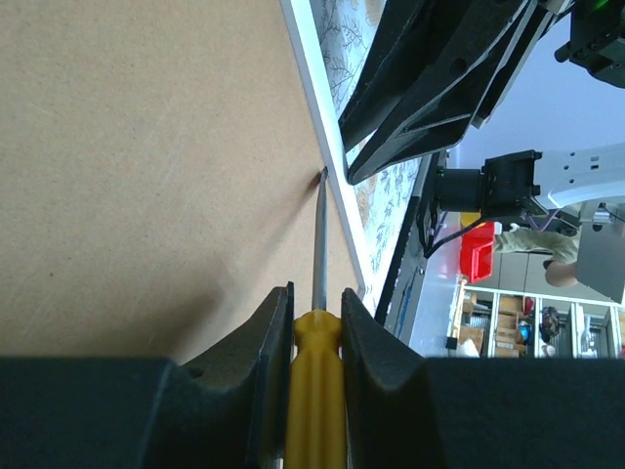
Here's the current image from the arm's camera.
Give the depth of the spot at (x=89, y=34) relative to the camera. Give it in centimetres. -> About 9.4cm.
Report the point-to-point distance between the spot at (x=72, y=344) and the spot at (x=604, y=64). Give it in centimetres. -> About 32.1cm.
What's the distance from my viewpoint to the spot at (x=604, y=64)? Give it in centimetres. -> About 26.2cm.
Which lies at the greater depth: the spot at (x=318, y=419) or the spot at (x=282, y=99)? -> The spot at (x=282, y=99).
